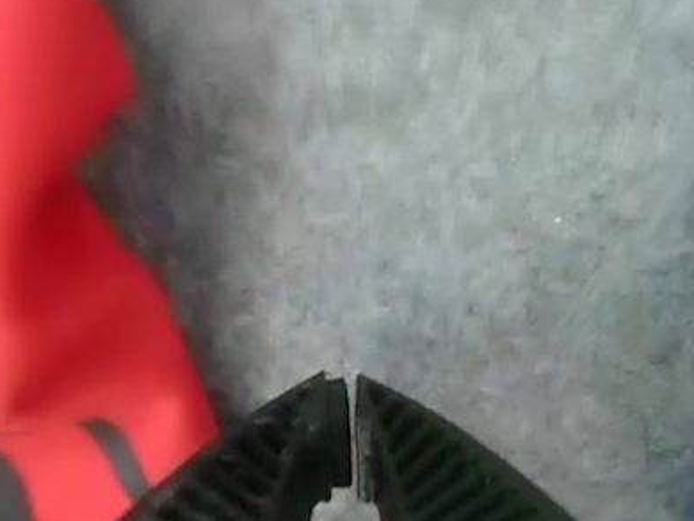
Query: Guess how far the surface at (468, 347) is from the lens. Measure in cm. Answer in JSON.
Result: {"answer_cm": 13.3}
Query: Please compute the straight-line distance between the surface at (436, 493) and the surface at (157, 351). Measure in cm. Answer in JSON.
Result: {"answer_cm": 4.8}
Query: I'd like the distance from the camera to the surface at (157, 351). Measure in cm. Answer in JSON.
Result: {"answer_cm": 12.4}
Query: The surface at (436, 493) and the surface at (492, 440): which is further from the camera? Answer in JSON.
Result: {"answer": "surface at (492, 440)"}
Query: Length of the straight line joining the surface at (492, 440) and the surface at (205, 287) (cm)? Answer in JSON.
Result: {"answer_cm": 5.5}
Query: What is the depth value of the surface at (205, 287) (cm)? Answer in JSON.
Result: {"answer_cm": 13.3}
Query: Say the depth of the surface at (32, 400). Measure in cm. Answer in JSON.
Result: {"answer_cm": 11.4}
